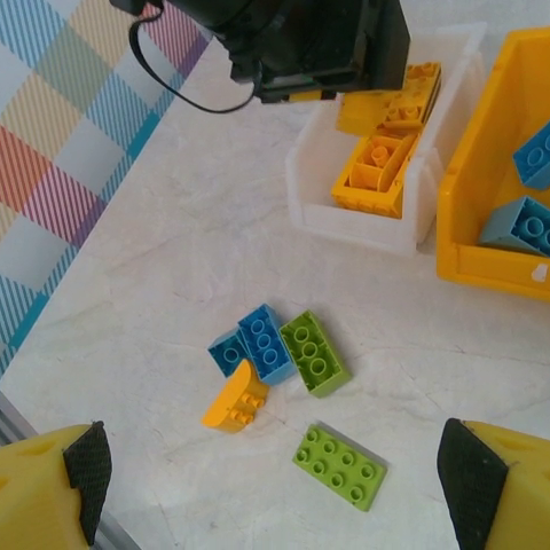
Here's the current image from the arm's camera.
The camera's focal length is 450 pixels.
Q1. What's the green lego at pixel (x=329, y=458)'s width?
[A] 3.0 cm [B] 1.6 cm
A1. [A]

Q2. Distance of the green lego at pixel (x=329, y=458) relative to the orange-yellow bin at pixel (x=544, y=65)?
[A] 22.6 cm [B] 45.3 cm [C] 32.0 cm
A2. [C]

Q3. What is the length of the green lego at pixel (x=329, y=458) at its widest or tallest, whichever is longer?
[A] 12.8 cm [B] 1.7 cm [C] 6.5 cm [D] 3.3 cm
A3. [C]

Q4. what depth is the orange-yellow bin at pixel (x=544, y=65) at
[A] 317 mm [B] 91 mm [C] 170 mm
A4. [A]

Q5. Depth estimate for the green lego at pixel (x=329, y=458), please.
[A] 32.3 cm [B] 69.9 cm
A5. [A]

